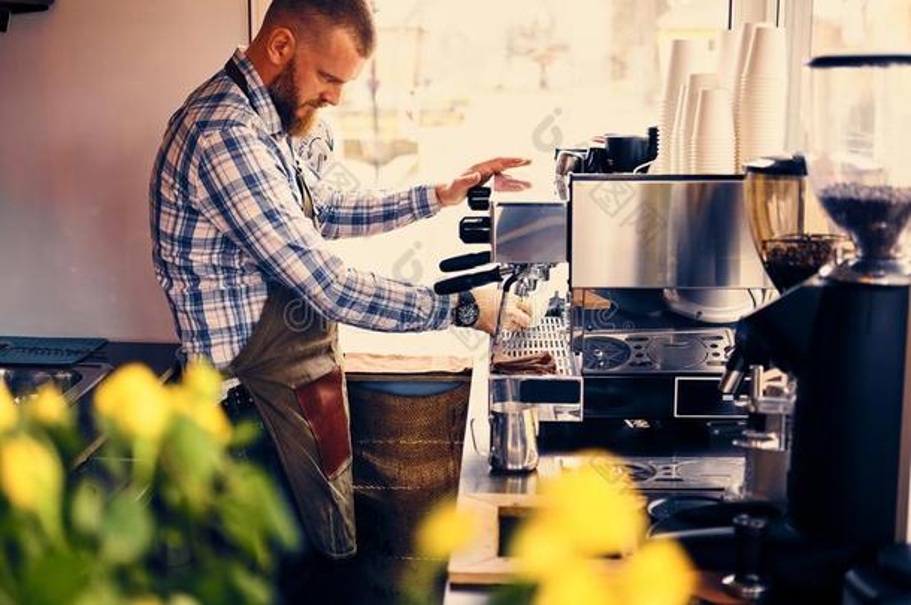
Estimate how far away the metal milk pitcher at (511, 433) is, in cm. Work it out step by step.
Opposite edges: (513, 402), (513, 474)
Physical size ~ 10.8 cm
Apparent size = 474 - 402 = 72 px
Focal length ~ 1320 px
Distance = focal length * physical size / apparent size = 1320 * 10.8 / 72 = 198.0 cm
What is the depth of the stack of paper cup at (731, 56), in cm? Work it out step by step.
Opposite edges: (734, 27), (726, 88)
Physical size ~ 11.1 cm
Apparent size = sqrt((734 - 726)**2 + (88 - 27)**2) = 62 px
Distance = focal length * physical size / apparent size = 1320 * 11.1 / 62 = 236.3 cm
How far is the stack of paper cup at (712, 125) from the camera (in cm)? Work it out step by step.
Opposite edges: (712, 87), (712, 174)
Physical size ~ 13.7 cm
Apparent size = 174 - 87 = 87 px
Distance = focal length * physical size / apparent size = 1320 * 13.7 / 87 = 207.9 cm
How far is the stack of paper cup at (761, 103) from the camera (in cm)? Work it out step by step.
Opposite edges: (763, 23), (757, 158)
Physical size ~ 21.6 cm
Apparent size = sqrt((763 - 757)**2 + (158 - 23)**2) = 135 px
Distance = focal length * physical size / apparent size = 1320 * 21.6 / 135 = 211.2 cm
